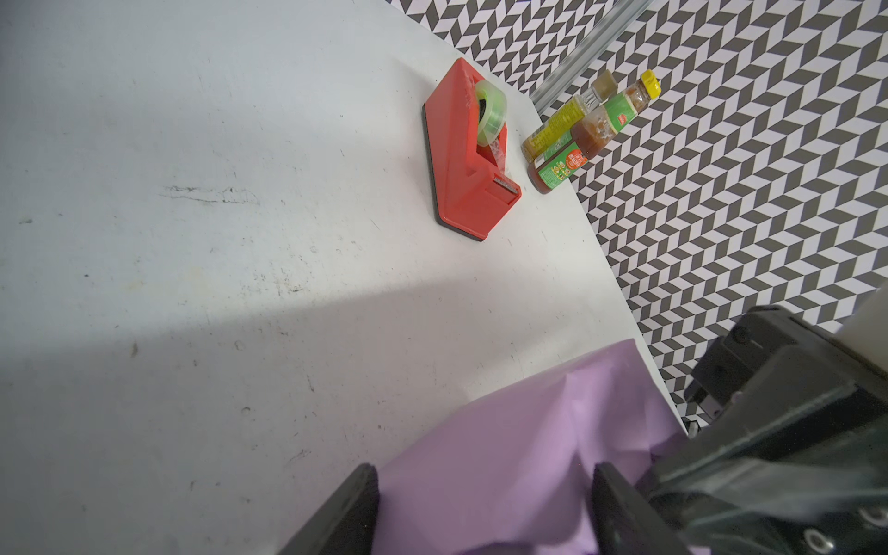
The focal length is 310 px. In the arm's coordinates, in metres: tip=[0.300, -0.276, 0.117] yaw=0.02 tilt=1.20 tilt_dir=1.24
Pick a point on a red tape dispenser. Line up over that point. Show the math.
Red tape dispenser: at (464, 110)
Going straight down, the gripper lands at: (470, 475)
Gap right in the image ~ 0.026 m
Gap up in the image ~ 0.290 m
Image right, in the arm's axes = (cos(yaw), sin(yaw)) = (cos(0.02), sin(0.02)) = (1.000, 0.020)
Image up, in the arm's axes = (-sin(yaw), cos(yaw)) = (-0.020, 1.000)
Move = gap right * image right + gap up * image up = 0.026 * (1.000, 0.020) + 0.290 * (-0.020, 1.000) = (0.020, 0.291) m
New position = tip + move = (0.300, -0.276) + (0.020, 0.291) = (0.320, 0.015) m
Length of the move = sqrt(0.020**2 + 0.291**2) = 0.292 m
Already lined up (within 0.02 m)? 0.292 >= 0.02, so no
